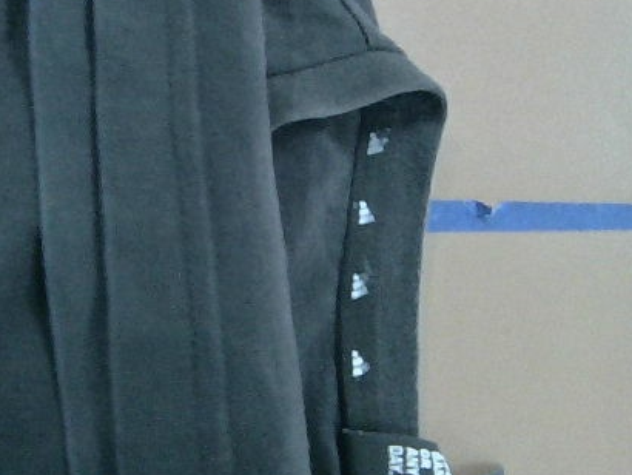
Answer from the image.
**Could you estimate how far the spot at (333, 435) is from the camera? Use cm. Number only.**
17.7

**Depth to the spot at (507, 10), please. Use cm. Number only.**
25.2

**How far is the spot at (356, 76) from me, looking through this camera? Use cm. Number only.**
19.2

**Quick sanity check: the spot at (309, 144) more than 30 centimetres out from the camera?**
no

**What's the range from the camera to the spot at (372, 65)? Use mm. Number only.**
194

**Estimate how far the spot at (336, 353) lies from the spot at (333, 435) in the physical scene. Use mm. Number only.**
20

